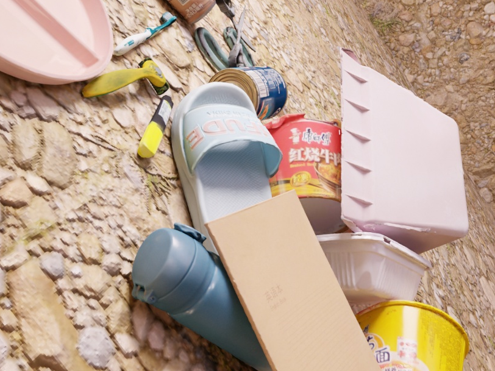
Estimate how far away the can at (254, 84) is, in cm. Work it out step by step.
Opposite edges: (220, 70), (278, 113)
Physical size across the view ≈ 9.4 cm
Size in the image = sqrt((278 - 220)^2 + (113 - 70)^2) = 72 px
Focal length ≈ 560 px
Distance from the camera = focal length * physical size / size in the image = 560 * 9.4 / 72 = 73.1 cm
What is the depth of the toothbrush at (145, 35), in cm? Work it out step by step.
Opposite edges: (112, 54), (172, 15)
Physical size across the view ≈ 8.4 cm
Size in the image = sqrt((172 - 112)^2 + (54 - 15)^2) = 72 px
Distance from the camera = focal length * physical size / size in the image = 560 * 8.4 / 72 = 65.3 cm
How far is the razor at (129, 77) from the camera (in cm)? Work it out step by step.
Opposite edges: (82, 89), (168, 85)
Physical size across the view ≈ 8.7 cm
Size in the image = sqrt((168 - 82)^2 + (89 - 85)^2) = 86 px
Distance from the camera = focal length * physical size / size in the image = 560 * 8.7 / 86 = 56.7 cm
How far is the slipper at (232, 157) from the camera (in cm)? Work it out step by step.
Opposite edges: (215, 82), (215, 252)
Physical size across the view ≈ 17.2 cm
Size in the image = 252 - 82 = 170 px
Distance from the camera = focal length * physical size / size in the image = 560 * 17.2 / 170 = 56.7 cm
